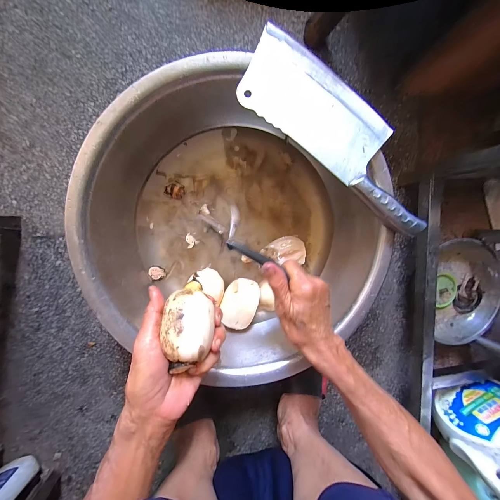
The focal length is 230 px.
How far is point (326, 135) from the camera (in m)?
0.28
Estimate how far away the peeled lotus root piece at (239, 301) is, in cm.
40.1
